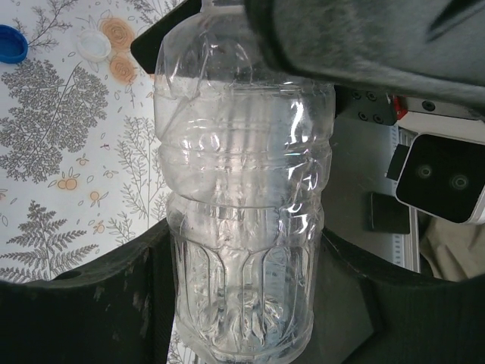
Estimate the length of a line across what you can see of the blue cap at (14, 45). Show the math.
Real size ≈ 3.1 cm
Opposite edges: (14, 28), (14, 63)
Apparent size = 63 - 28 = 35 px
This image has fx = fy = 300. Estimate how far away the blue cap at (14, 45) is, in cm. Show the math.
Depth = focal length · real size / apparent size = 300 · 3.1 / 35 = 26.6 cm
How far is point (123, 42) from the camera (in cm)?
34.1
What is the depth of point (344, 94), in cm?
16.8
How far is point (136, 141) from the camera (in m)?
0.334
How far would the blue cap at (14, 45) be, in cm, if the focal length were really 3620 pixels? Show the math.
Depth = focal length · real size / apparent size = 3620 · 3.1 / 35 = 320.6 cm
